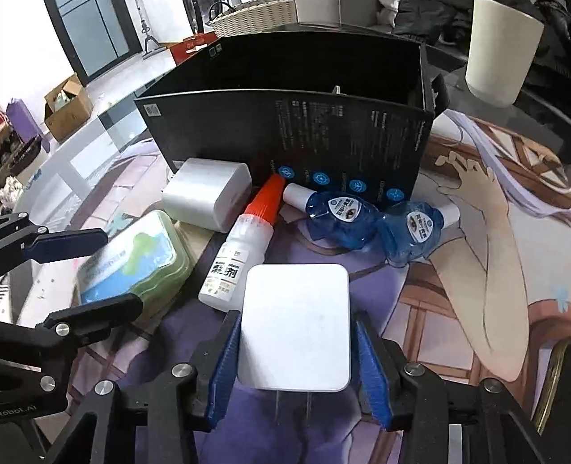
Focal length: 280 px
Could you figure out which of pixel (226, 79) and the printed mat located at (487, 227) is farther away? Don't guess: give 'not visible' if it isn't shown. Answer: pixel (226, 79)
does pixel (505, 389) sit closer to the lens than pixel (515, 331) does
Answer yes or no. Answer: yes
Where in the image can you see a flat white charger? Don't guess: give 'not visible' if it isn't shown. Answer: (297, 328)
